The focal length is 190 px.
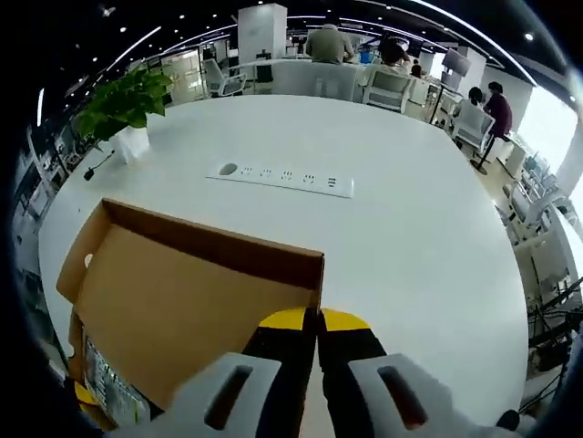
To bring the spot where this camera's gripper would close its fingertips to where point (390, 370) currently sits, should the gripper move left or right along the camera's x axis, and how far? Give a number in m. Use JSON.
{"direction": "right", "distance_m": 0.019}

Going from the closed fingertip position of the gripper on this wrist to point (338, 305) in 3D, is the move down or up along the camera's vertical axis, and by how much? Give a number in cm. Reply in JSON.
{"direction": "down", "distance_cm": 4.4}

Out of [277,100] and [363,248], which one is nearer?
[363,248]

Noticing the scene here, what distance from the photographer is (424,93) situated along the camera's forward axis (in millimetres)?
3528

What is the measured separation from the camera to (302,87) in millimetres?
890

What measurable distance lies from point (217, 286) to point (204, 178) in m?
0.263

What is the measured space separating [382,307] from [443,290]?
11.0 centimetres

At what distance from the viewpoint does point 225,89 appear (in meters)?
1.886

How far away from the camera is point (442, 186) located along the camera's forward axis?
374mm

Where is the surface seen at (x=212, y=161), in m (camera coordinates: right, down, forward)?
(-0.217, -0.142, 0.391)

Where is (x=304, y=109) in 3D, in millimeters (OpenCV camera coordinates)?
(-7, -413, 609)

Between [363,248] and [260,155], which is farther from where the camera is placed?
[260,155]

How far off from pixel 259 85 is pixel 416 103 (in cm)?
403.1

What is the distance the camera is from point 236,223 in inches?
11.29

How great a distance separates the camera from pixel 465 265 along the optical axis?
246 mm

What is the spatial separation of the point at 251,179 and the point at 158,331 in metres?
0.300

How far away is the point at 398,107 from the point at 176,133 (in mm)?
2172

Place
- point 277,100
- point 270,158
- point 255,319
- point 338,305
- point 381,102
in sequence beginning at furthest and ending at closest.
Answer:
point 381,102, point 277,100, point 270,158, point 338,305, point 255,319

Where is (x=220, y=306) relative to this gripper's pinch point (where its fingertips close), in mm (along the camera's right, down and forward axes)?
(-100, 30, 44)

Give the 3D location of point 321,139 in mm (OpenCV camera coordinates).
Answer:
(37, -215, 458)

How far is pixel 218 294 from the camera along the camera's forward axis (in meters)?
0.178

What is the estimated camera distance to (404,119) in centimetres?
63.7

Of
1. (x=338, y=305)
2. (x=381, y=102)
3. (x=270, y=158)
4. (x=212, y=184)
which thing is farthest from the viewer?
(x=381, y=102)

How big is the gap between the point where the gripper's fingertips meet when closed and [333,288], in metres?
0.108

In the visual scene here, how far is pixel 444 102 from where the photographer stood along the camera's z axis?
7.470 ft

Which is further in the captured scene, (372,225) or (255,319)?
(372,225)

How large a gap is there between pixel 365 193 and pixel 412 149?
28.9cm
